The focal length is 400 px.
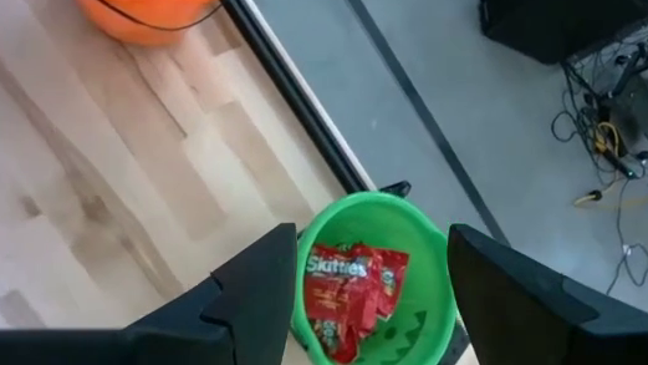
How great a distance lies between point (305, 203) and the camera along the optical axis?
485 mm

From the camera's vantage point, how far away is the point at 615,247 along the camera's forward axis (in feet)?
7.520

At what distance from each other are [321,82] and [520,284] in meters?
1.585

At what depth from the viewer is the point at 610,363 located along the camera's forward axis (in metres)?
0.050

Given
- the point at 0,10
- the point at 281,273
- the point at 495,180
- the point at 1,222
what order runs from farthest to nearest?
the point at 495,180
the point at 0,10
the point at 1,222
the point at 281,273

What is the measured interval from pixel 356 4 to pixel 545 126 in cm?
130.3

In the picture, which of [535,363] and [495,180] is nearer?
[535,363]

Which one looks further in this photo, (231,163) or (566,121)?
(566,121)

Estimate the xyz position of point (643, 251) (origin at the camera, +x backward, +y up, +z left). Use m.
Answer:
(-2.420, -0.429, -2.005)

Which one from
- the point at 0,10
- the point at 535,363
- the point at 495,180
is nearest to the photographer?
the point at 535,363

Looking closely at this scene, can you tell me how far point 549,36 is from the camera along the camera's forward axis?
2.134 metres

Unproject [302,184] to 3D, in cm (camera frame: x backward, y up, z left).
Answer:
(-49.0, -0.3, 2.5)

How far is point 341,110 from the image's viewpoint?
1.609 meters

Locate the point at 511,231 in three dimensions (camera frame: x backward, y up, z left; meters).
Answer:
(-1.914, -0.234, -0.910)

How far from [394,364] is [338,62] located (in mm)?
1459

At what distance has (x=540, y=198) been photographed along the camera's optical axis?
2.082 meters

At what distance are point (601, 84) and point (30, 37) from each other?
123.79 inches

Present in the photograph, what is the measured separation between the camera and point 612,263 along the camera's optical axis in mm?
2237

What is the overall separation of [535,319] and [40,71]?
18.18 inches

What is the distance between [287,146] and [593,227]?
2.390m

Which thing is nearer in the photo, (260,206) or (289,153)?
(260,206)

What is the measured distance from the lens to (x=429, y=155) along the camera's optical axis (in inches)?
70.01

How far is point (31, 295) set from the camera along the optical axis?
0.349m
